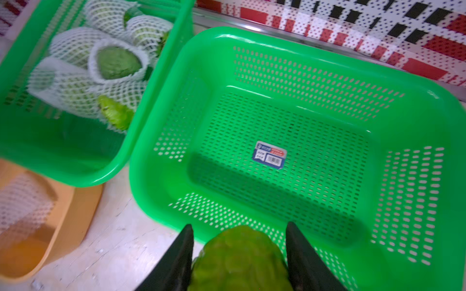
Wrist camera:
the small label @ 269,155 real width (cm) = 3.4
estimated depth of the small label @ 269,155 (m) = 0.287
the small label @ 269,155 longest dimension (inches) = 2.2
